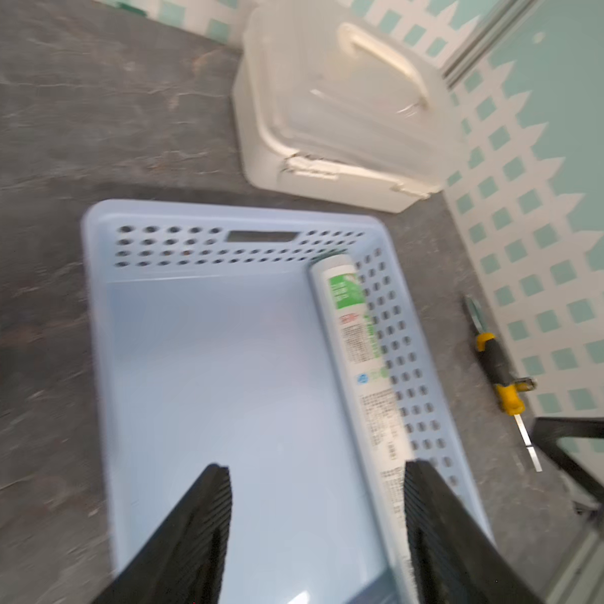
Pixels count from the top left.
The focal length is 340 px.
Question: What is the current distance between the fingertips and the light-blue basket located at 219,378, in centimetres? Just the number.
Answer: 20.5

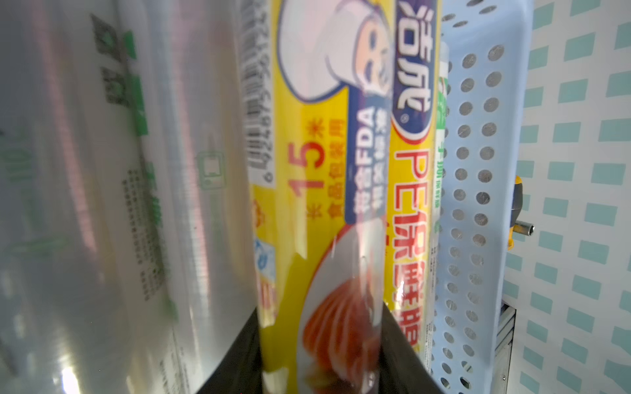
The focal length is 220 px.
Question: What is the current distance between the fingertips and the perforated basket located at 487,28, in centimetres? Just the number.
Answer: 18.1

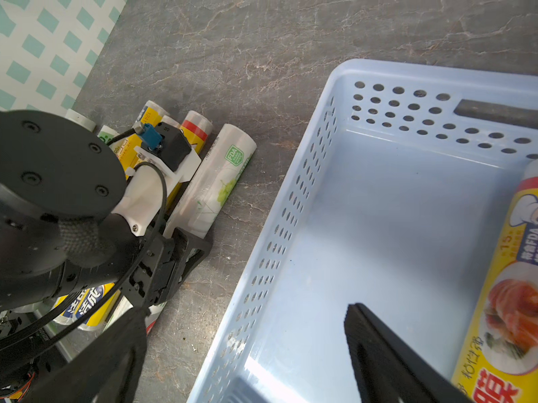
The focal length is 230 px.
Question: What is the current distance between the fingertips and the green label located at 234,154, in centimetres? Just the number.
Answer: 20.5

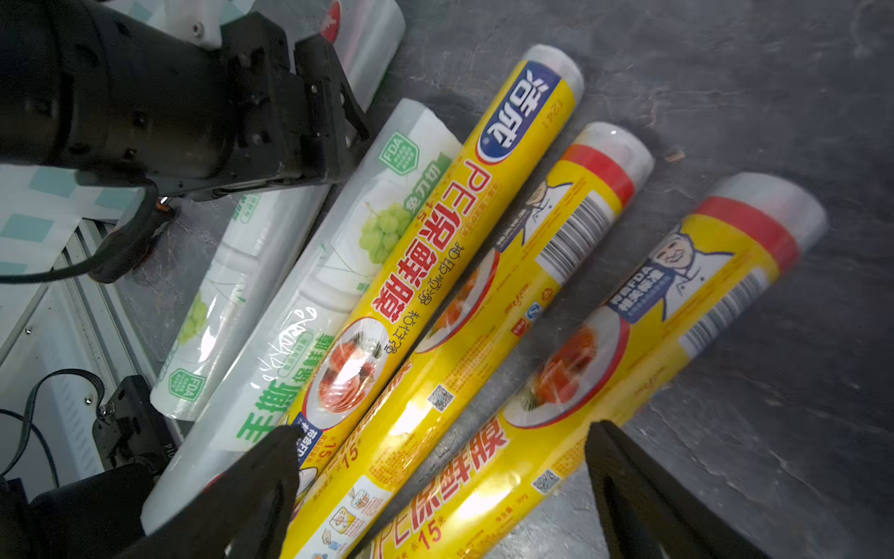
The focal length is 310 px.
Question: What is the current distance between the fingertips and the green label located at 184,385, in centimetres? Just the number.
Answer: 21.2

